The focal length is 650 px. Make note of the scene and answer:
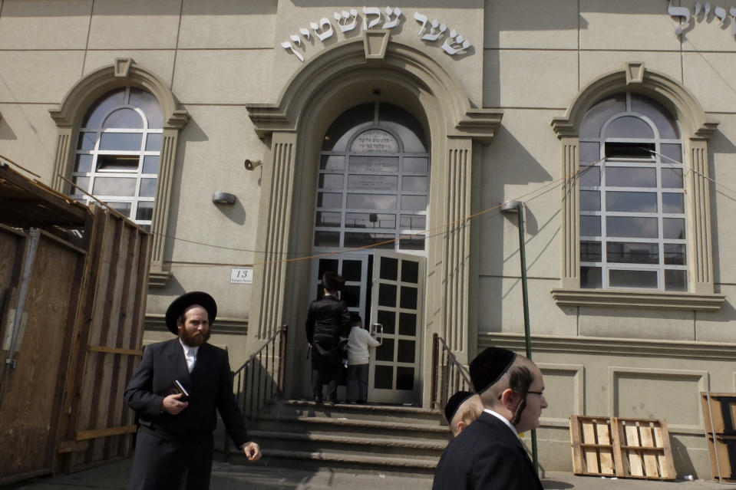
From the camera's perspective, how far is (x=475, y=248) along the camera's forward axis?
9273 mm

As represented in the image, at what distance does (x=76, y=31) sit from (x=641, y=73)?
9049 mm

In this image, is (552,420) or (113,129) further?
(113,129)

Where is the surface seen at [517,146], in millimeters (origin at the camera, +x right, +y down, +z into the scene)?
(2220, -1457, 9594)

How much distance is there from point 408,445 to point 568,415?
7.88ft

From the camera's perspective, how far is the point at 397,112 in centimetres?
1080

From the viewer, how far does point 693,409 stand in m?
8.59

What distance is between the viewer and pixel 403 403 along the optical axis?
9484 millimetres

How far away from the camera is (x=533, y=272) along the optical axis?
9.19 m

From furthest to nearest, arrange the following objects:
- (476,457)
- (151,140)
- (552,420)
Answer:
(151,140) > (552,420) > (476,457)

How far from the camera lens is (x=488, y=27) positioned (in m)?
9.96

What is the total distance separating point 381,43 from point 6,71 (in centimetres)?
635

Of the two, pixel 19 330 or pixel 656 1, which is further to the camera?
pixel 656 1

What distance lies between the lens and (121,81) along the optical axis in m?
10.6

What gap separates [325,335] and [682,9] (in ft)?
23.5

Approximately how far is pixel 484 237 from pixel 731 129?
155 inches

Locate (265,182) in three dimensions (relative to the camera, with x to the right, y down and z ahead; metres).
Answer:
(-1.52, -0.93, 9.64)

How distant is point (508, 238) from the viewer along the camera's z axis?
30.6 feet

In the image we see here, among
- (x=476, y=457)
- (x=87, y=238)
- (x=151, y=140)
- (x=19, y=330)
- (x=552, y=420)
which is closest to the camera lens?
(x=476, y=457)

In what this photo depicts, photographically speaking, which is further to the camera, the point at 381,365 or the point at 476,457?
the point at 381,365

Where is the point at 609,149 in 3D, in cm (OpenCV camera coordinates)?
(366, -144, 978)

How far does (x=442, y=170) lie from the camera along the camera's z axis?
9.57 m

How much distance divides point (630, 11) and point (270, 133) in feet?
19.0
